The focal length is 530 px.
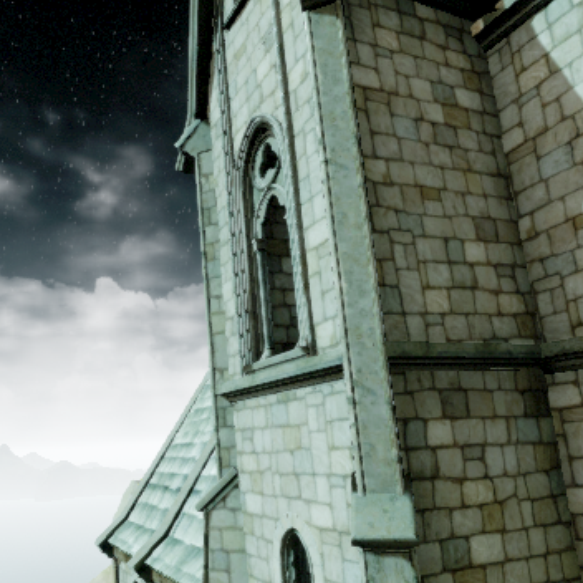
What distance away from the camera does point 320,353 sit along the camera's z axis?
24.2ft

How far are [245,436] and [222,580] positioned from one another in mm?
2560

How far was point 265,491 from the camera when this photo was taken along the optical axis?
8348 mm

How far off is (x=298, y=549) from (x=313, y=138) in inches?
240

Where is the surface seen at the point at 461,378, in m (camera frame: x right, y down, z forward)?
(2.13, 1.17, 7.29)

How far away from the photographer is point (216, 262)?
33.5 ft

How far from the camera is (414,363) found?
684 centimetres

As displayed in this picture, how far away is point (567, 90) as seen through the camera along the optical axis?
8.46m

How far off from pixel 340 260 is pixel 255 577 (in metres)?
5.48

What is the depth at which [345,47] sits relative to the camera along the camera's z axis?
24.9 feet

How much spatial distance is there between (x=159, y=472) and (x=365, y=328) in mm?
12539

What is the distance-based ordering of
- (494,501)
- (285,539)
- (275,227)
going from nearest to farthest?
(494,501), (285,539), (275,227)

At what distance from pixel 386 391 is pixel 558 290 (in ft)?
11.0

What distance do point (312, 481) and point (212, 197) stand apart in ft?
19.1

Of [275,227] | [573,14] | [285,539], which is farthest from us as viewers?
[275,227]

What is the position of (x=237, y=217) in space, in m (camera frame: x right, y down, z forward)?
(-1.03, -1.28, 9.67)

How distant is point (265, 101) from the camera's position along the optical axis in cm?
919

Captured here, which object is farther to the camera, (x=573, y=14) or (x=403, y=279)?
(x=573, y=14)

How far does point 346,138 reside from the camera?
731 centimetres

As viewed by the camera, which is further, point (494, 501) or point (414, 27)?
point (414, 27)

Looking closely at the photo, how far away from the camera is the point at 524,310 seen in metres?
8.31

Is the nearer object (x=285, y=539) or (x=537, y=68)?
(x=285, y=539)

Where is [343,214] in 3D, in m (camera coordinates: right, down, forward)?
(0.59, -0.93, 7.07)
